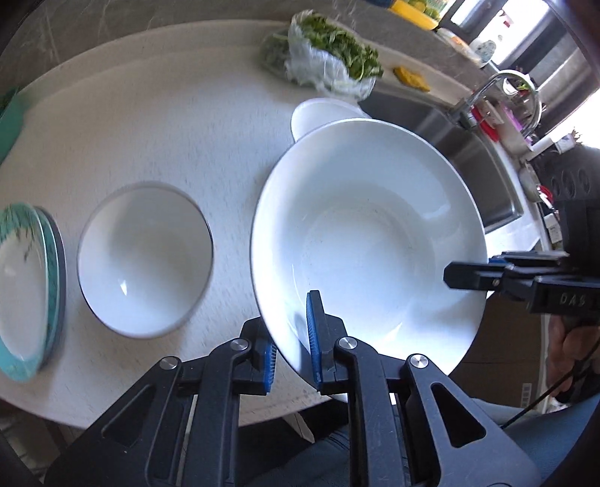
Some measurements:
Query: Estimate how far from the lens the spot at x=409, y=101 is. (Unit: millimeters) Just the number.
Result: 437
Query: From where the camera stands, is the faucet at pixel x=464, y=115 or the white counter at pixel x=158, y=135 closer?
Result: white counter
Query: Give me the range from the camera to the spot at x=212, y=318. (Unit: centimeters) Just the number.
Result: 17
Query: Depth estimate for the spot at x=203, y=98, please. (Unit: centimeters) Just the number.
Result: 24
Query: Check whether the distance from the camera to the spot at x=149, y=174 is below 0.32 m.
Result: Yep.
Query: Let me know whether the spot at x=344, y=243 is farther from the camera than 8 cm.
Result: Yep.
